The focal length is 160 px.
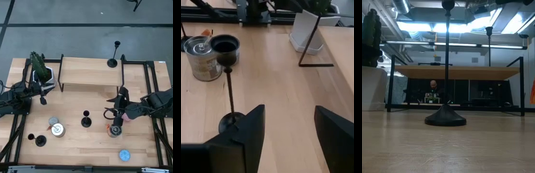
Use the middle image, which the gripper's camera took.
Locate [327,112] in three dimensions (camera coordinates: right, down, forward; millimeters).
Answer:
(36, 16, 91)

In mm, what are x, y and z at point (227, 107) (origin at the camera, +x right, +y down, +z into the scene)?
(-95, 51, 382)

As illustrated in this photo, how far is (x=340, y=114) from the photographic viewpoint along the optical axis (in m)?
0.409

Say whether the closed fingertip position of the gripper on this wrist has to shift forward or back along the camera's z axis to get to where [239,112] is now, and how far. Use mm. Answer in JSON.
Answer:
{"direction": "forward", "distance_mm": 265}

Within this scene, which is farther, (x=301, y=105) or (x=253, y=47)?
(x=253, y=47)

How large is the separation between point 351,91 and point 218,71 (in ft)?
1.050

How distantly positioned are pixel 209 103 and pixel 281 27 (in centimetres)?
40.9

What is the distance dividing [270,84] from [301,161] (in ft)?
0.691

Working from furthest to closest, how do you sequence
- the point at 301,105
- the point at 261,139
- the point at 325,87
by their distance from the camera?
the point at 325,87, the point at 301,105, the point at 261,139

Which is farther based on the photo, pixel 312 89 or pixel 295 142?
pixel 312 89

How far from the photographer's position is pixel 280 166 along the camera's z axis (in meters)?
0.317

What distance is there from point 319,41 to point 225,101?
0.339 metres

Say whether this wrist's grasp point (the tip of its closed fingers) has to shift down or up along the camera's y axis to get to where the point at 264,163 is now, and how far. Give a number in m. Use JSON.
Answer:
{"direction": "down", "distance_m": 0.138}

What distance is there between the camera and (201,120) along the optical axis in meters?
0.357

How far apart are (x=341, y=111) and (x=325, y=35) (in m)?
0.207

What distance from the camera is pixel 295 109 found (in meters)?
0.401

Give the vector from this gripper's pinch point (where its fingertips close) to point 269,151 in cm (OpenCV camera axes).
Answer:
(-1.3, 12.0, 22.3)

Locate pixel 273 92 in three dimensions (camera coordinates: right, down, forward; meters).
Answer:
(0.018, 0.015, 0.425)

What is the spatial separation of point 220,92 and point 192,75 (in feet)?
0.307

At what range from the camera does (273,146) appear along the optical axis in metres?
0.339

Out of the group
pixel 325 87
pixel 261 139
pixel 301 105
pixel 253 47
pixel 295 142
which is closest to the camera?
pixel 261 139

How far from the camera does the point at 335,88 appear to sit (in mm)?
460

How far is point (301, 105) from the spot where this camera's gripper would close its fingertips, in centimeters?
31.2

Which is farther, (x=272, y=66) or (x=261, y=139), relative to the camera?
(x=272, y=66)

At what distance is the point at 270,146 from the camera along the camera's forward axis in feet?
1.111

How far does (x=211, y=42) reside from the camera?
172 millimetres

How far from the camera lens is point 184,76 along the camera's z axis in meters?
0.423
